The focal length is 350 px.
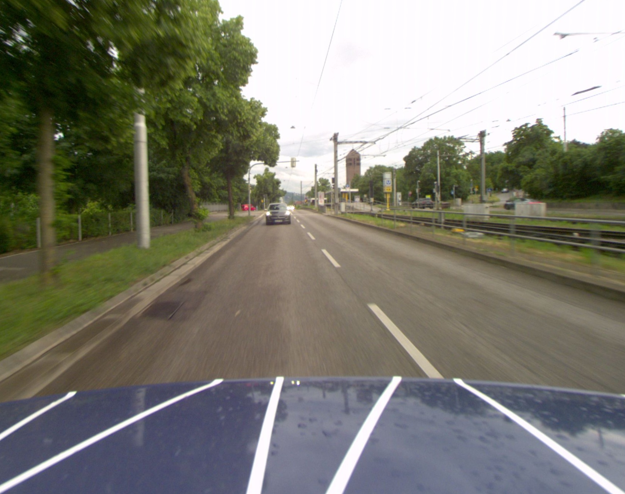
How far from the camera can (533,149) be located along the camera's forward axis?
50518 mm

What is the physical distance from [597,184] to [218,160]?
37.5 m

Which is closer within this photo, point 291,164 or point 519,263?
point 519,263

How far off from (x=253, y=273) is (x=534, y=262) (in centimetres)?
649

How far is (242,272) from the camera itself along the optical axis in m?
8.39

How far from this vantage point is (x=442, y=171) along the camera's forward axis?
247 ft

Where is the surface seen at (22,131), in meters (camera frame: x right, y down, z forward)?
(-11.78, -4.61, 12.52)

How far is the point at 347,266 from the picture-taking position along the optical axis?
8.98m

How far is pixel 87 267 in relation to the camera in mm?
8122

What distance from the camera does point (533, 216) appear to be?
2213 centimetres

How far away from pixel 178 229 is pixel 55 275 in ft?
49.2

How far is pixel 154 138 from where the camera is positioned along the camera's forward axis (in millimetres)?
12417

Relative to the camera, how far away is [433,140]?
260 feet

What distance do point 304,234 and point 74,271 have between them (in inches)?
420

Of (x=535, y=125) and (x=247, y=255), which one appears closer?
(x=247, y=255)

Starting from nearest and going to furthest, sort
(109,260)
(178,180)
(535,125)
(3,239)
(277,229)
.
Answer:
(109,260) < (3,239) < (277,229) < (178,180) < (535,125)

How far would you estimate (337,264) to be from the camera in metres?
9.25

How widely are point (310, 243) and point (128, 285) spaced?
8089 millimetres

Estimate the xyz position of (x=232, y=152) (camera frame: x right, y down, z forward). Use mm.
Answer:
(-5575, -6445, 22825)

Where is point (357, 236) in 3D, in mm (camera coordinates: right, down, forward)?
(1888, -523, 15756)

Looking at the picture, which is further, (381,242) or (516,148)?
(516,148)

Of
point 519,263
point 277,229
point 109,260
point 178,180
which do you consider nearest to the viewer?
point 519,263

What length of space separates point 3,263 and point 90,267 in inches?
137
